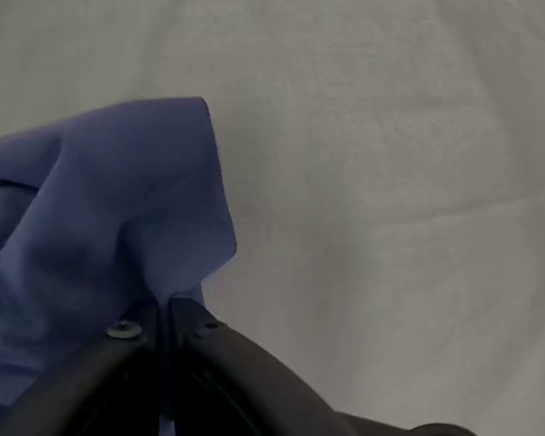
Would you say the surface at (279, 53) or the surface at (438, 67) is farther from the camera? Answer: surface at (438, 67)
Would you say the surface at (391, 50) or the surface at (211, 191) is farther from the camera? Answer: surface at (391, 50)
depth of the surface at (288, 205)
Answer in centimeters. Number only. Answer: 16.0
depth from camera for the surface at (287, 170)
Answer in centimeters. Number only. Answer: 16.6
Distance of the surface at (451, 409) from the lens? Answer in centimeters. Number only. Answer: 15.1
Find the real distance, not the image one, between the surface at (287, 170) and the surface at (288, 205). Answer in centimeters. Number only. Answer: 1.6
